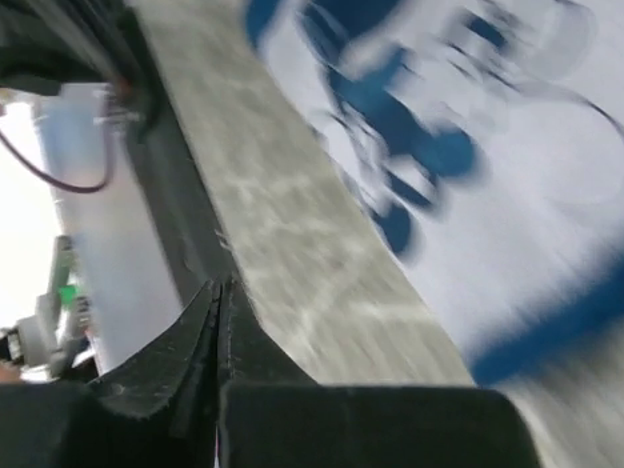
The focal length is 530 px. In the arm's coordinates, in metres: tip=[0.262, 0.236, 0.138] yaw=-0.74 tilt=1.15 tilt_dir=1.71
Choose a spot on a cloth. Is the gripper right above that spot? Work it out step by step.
Cloth: at (464, 55)
Where the gripper would land: (455, 242)
Gap right in the image ~ -0.003 m
Gap up in the image ~ 0.067 m
Image right, in the arm's axes = (cos(yaw), sin(yaw)) = (cos(-0.74), sin(-0.74)) = (0.738, -0.674)
Image up, in the arm's axes = (-sin(yaw), cos(yaw)) = (0.674, 0.738)
Move = gap right * image right + gap up * image up = -0.003 * (0.738, -0.674) + 0.067 * (0.674, 0.738) = (0.043, 0.051) m
New position = tip + move = (0.262, 0.236) + (0.043, 0.051) = (0.305, 0.287) m
Length of the move = sqrt(0.043**2 + 0.051**2) = 0.067 m
Lined up (within 0.02 m)? 0.067 >= 0.02, so no
